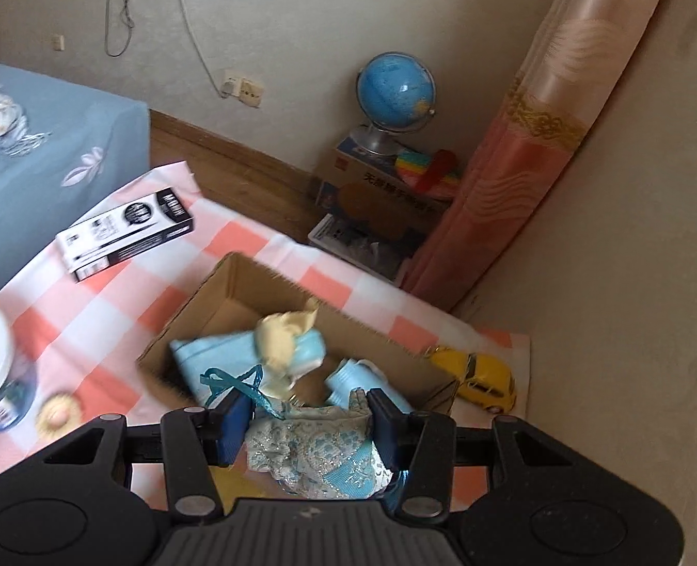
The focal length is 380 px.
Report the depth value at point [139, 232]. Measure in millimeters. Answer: 375 mm.
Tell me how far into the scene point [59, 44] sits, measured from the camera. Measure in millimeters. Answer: 1197 mm.
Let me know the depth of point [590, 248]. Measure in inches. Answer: 17.5 in.
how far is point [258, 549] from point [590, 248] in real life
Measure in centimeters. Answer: 53.3 cm.
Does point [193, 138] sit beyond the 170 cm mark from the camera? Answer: No.
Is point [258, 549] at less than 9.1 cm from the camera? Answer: Yes.
